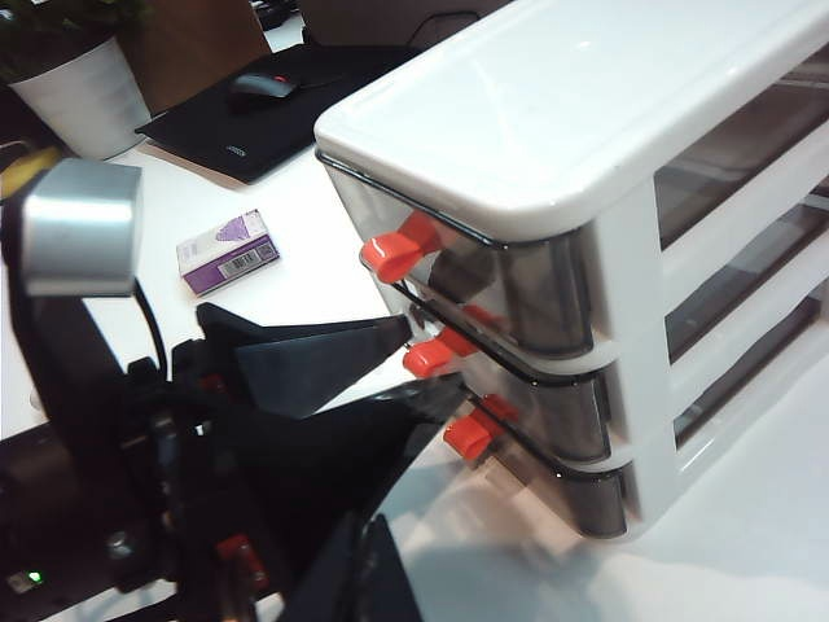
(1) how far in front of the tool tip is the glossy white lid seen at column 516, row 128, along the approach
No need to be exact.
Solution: That'd be 0.11 m.
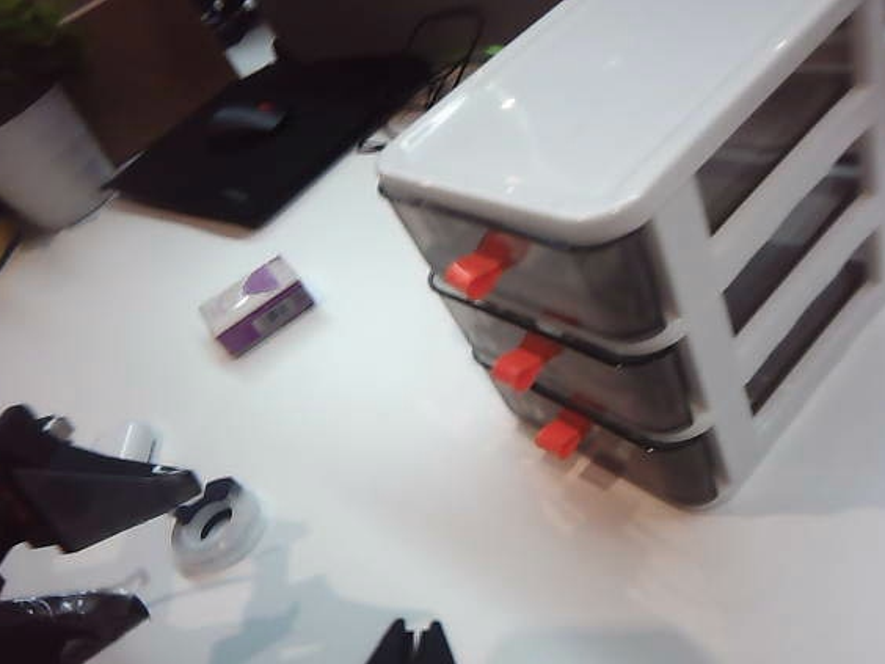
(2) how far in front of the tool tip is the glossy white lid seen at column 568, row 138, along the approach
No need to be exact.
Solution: That'd be 0.19 m.
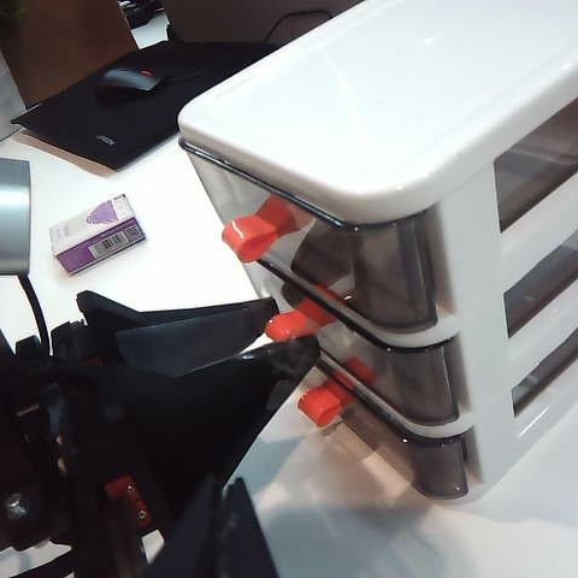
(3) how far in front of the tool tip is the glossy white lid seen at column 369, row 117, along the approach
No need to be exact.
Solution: That'd be 0.12 m.
